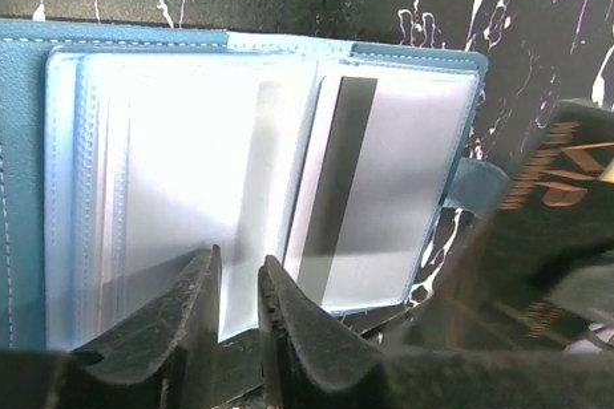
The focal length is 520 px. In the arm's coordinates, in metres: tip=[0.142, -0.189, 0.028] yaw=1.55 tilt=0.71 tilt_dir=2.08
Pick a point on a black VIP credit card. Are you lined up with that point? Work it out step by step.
Black VIP credit card: pixel (593, 191)
Where the gripper would land if lowered straight down: (226, 254)
Gap right in the image ≈ 0.065 m
Gap up in the image ≈ 0.029 m
Image right, in the arm's axes = (cos(yaw), sin(yaw)) = (cos(1.55), sin(1.55)) = (0.021, 1.000)
Image up, in the arm's axes = (-sin(yaw), cos(yaw)) = (-1.000, 0.021)
Move = gap right * image right + gap up * image up = 0.065 * (0.021, 1.000) + 0.029 * (-1.000, 0.021) = (-0.028, 0.066) m
Goal = tip + move = (0.142, -0.189) + (-0.028, 0.066) = (0.114, -0.123) m
Length of the move = sqrt((-0.028)^2 + 0.066^2) = 0.072 m
Lined up (within 0.02 m)? 0.072 >= 0.02, so no
